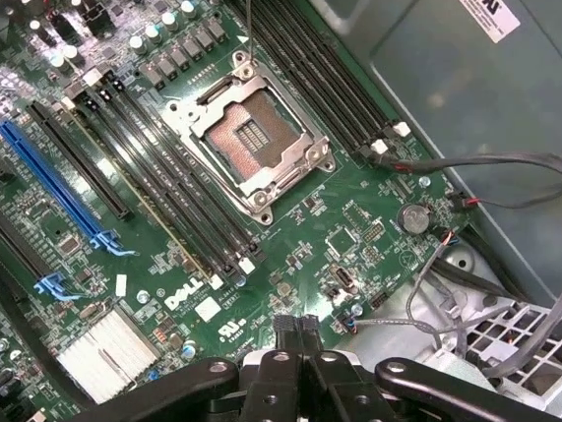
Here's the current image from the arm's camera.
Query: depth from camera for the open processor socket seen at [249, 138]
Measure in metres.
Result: 0.257 metres.
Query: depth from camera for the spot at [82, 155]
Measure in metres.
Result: 0.236 metres.
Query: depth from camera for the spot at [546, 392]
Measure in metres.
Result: 0.202 metres.
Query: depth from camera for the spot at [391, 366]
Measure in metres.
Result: 0.104 metres.
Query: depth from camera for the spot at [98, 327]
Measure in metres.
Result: 0.232 metres.
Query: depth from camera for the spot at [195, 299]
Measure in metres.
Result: 0.250 metres.
